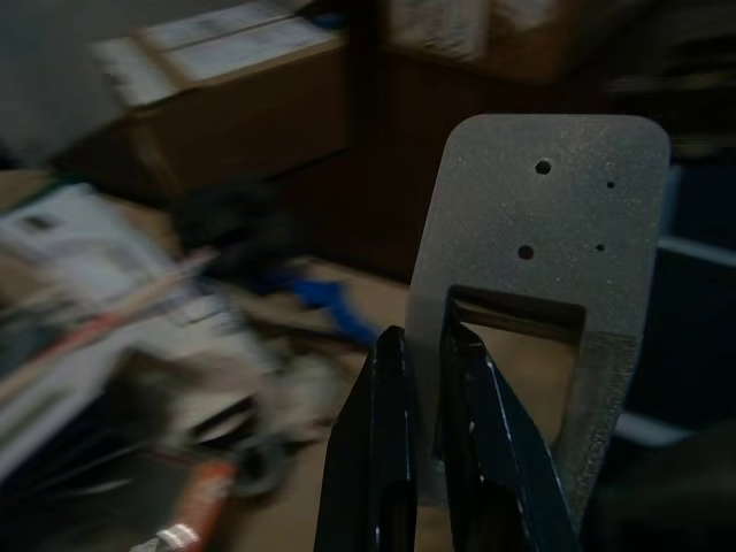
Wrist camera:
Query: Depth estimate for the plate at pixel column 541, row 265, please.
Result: 9.6 cm or so.
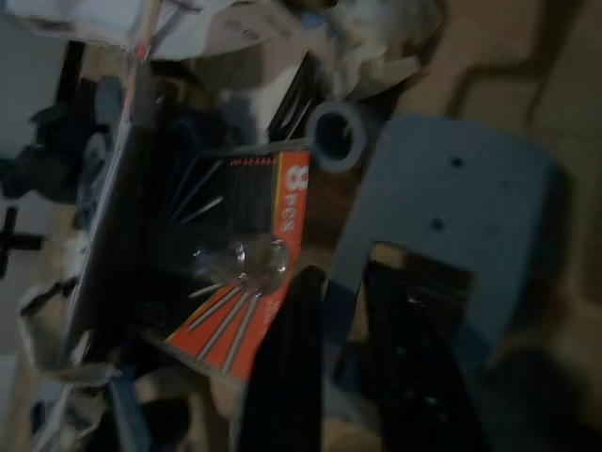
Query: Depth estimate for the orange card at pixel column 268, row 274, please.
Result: 15.9 cm or so.
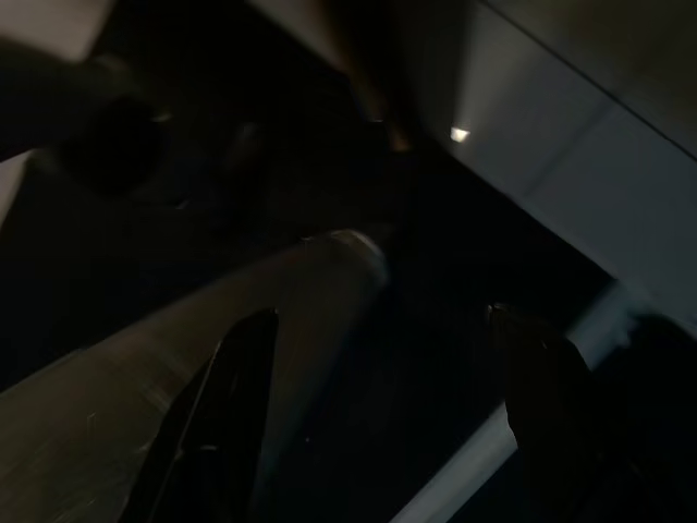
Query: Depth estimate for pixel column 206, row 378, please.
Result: 8.2 cm or so.
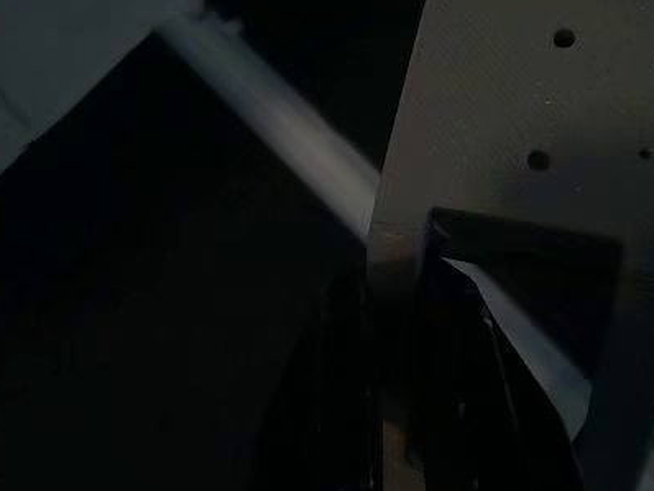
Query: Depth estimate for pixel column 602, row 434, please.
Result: 9.4 cm or so.
